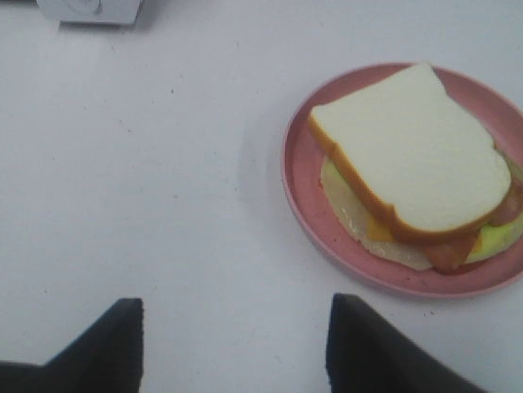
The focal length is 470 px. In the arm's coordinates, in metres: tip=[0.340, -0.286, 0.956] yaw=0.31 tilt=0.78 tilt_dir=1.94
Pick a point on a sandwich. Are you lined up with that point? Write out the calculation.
Sandwich: at (409, 151)
Spot straight below the gripper: (241, 384)
Gap right in the picture ≈ 0.119 m
Gap up in the picture ≈ 0.152 m
Picture right, in the arm's axes = (cos(yaw), sin(yaw)) = (cos(0.31), sin(0.31)) = (0.952, 0.305)
Picture up, in the arm's axes = (-sin(yaw), cos(yaw)) = (-0.305, 0.952)
Move = gap right × picture right + gap up × picture up = 0.119 × (0.952, 0.305) + 0.152 × (-0.305, 0.952) = (0.067, 0.181) m
Target = tip + move = (0.340, -0.286) + (0.067, 0.181) = (0.407, -0.105) m
Distance to move = √(0.067² + 0.181²) = 0.193 m
Lined up (within 0.02 m)? 0.193 ≥ 0.02, so no
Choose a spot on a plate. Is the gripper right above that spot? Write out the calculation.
Plate: at (291, 179)
Spot straight below the gripper: (241, 384)
Gap right in the picture ≈ 0.040 m
Gap up in the picture ≈ 0.152 m
Picture right, in the arm's axes = (cos(yaw), sin(yaw)) = (cos(0.31), sin(0.31)) = (0.952, 0.305)
Picture up, in the arm's axes = (-sin(yaw), cos(yaw)) = (-0.305, 0.952)
Move = gap right × picture right + gap up × picture up = 0.040 × (0.952, 0.305) + 0.152 × (-0.305, 0.952) = (-0.008, 0.157) m
Target = tip + move = (0.340, -0.286) + (-0.008, 0.157) = (0.332, -0.129) m
Distance to move = √((-0.008)² + 0.157²) = 0.157 m
Lined up (within 0.02 m)? 0.157 ≥ 0.02, so no
